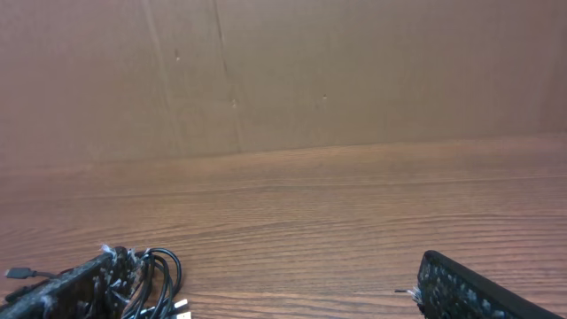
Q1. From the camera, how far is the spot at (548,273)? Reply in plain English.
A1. It's about 28.6cm away.

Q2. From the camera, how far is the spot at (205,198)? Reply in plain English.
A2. It's about 49.6cm away.

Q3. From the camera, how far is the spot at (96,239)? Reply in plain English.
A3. It's about 42.6cm away.

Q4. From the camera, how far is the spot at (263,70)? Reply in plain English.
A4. It's about 57.2cm away.

